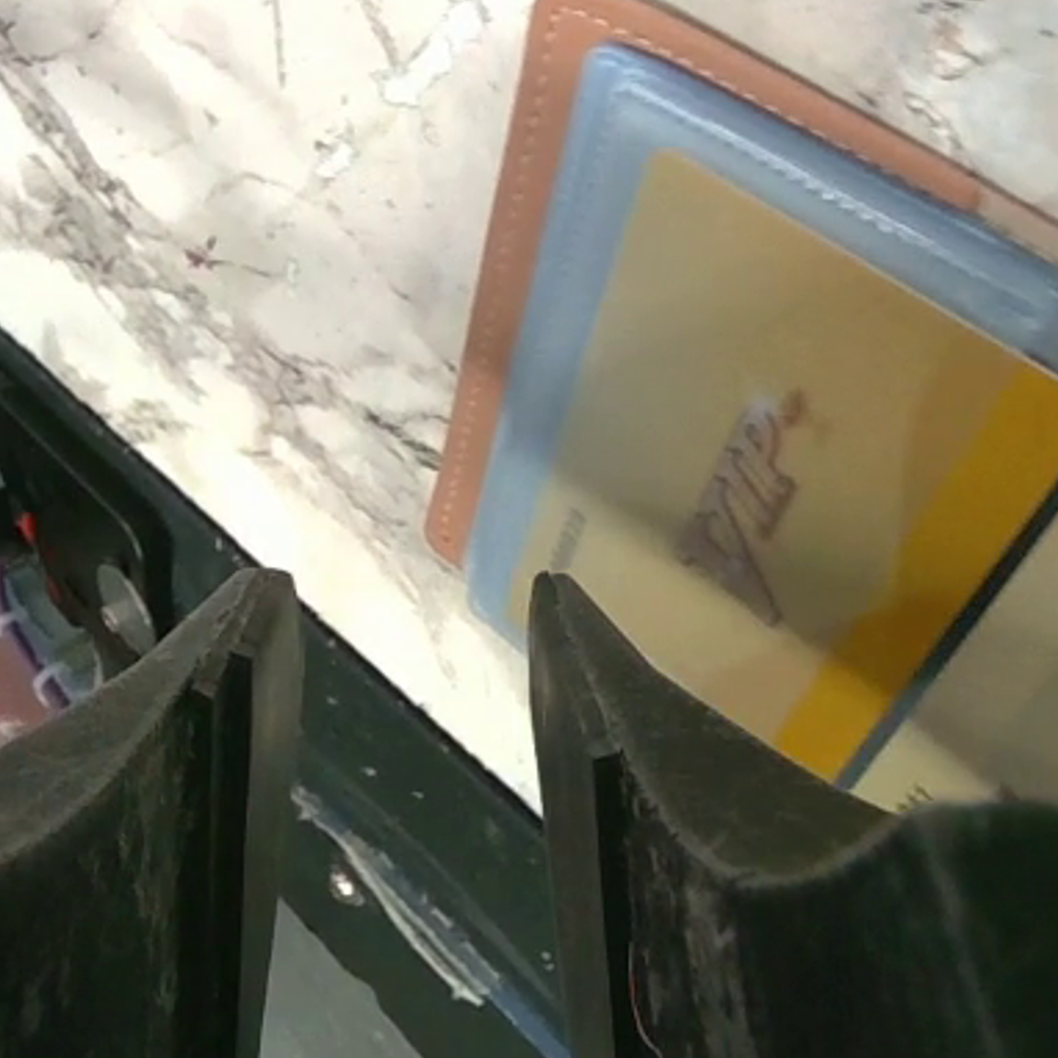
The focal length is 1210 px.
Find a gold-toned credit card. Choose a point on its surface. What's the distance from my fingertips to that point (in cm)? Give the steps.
Where the fingertips would meet: pixel (411, 595), depth ≈ 14.9 cm
Gold-toned credit card: pixel (815, 447), depth ≈ 13.6 cm
Forward = object depth - fingertip depth = 13.6 - 14.9 = -1.3 cm
Right of the fingertips ≈ 4.6 cm
Down from the fingertips ≈ -1.8 cm
Straight-line distance = √(forward² + right² + down²) = √((-1.3)² + 4.6² + (-1.8)²) = 5.1 cm
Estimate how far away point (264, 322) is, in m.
0.244
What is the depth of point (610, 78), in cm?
13.9
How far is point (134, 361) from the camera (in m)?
0.299
